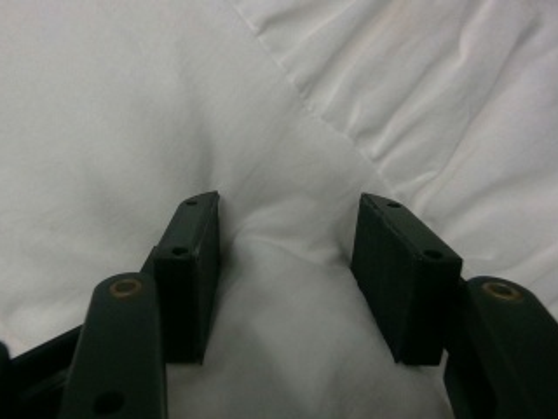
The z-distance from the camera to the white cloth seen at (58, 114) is 13.2 cm.
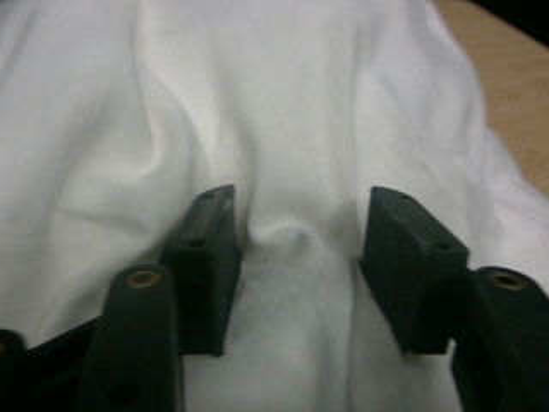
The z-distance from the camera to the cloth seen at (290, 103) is 15.7 cm.
